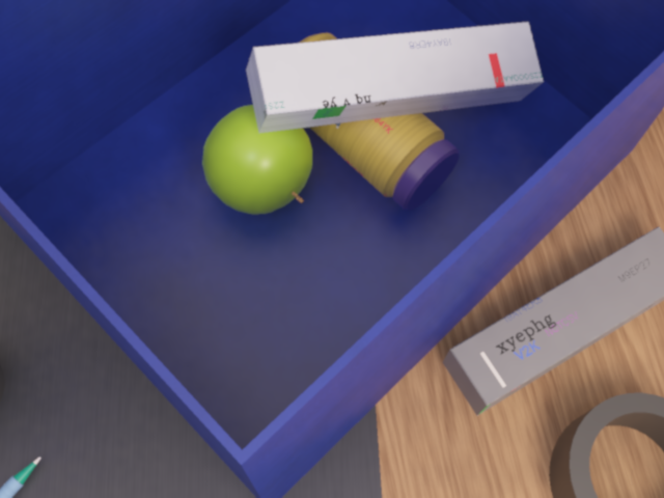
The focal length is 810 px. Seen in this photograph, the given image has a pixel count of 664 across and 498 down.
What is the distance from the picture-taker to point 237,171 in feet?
1.812

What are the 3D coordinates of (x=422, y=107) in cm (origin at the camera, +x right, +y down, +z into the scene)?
(6.4, -10.0, 56.7)

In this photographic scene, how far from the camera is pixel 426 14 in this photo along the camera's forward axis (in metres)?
0.692

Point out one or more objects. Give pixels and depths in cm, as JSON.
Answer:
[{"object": "box", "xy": [566, 320], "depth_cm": 55.3}]

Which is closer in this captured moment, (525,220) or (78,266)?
(525,220)

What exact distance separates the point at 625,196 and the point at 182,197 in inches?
13.69

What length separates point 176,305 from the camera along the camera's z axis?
1.922 feet

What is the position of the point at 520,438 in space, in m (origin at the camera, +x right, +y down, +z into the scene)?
(0.131, 0.132, 0.558)

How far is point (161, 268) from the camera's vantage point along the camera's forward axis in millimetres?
597

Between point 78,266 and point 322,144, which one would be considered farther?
point 322,144

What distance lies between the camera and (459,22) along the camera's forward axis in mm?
690

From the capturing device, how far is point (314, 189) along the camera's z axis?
2.049ft

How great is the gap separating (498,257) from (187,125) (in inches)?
11.28

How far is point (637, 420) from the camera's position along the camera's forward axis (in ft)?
1.775

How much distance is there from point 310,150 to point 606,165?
215 millimetres

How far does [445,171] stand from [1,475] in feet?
1.218

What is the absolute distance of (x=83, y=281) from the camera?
0.362 m

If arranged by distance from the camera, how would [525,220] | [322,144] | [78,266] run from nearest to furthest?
[525,220] → [78,266] → [322,144]
